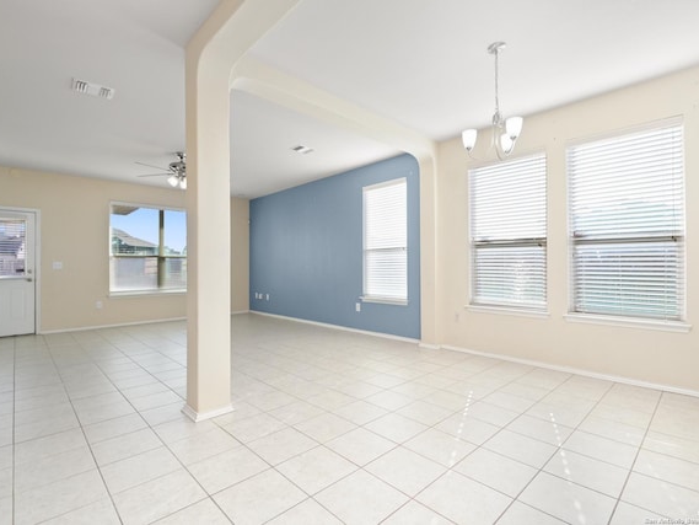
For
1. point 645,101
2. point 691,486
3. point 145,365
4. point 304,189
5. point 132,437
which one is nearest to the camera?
point 691,486

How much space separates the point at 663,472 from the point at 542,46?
283 cm

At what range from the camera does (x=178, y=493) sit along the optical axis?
1.80 m

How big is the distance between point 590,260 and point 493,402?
1810 mm

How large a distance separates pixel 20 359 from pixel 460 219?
566 centimetres

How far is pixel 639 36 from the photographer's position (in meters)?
2.48

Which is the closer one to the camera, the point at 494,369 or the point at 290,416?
the point at 290,416

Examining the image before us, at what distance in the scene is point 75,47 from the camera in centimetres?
261

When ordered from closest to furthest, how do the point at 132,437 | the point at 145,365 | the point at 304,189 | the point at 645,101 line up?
the point at 132,437 → the point at 645,101 → the point at 145,365 → the point at 304,189

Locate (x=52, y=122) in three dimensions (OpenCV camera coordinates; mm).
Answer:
(-3236, -1527, 3936)

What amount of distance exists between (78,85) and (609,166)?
4.89 meters

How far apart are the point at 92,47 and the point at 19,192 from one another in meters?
4.63

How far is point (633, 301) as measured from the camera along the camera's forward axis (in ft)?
10.6

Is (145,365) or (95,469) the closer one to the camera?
(95,469)

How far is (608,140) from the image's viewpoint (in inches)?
132

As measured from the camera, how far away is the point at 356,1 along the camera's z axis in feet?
7.17

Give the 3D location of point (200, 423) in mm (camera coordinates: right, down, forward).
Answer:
(-1068, 1158, 2578)

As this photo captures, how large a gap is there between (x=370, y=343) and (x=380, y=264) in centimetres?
124

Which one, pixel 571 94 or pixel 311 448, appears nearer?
pixel 311 448

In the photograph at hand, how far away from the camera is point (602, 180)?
3.40 metres

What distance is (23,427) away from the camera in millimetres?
2562

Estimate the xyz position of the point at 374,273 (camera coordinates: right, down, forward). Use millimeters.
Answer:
(395, 176, 5650)

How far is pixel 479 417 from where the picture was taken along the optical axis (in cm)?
262
